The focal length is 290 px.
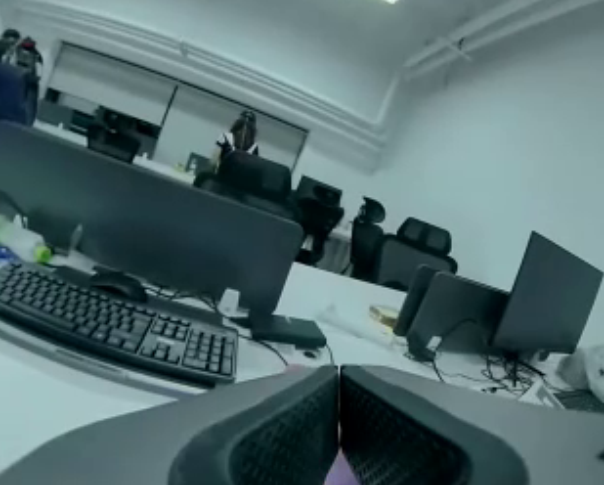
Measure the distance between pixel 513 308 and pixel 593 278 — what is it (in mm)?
513

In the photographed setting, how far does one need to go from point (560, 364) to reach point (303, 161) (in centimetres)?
334.1

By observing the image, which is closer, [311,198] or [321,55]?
[311,198]

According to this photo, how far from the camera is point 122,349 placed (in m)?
0.394

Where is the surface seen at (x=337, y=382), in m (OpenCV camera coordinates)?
(0.012, 0.051, 0.102)

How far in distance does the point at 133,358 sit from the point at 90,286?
0.210 m

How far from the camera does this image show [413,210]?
2.781 metres

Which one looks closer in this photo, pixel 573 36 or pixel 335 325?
pixel 335 325

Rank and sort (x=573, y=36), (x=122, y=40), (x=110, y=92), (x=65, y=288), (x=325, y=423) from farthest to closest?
(x=110, y=92) → (x=122, y=40) → (x=573, y=36) → (x=65, y=288) → (x=325, y=423)

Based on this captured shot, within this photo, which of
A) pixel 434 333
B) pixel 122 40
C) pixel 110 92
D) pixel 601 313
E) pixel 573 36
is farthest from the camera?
pixel 110 92

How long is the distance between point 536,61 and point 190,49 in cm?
325.5

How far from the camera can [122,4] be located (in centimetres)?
264.9

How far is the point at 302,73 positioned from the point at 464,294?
3255 mm

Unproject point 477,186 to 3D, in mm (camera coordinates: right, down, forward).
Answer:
(1355, -424, 2014)

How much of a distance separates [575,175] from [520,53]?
1.331 meters

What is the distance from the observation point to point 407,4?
242.5 centimetres

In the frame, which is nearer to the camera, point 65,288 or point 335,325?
point 65,288

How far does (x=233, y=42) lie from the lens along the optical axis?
9.829 feet

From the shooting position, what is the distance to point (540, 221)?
4.709ft

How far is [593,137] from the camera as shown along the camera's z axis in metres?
1.150

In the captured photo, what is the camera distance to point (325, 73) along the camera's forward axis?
321.8cm

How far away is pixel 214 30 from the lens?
2929 mm

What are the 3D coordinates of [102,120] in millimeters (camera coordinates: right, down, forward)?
(-1793, -1047, 2282)
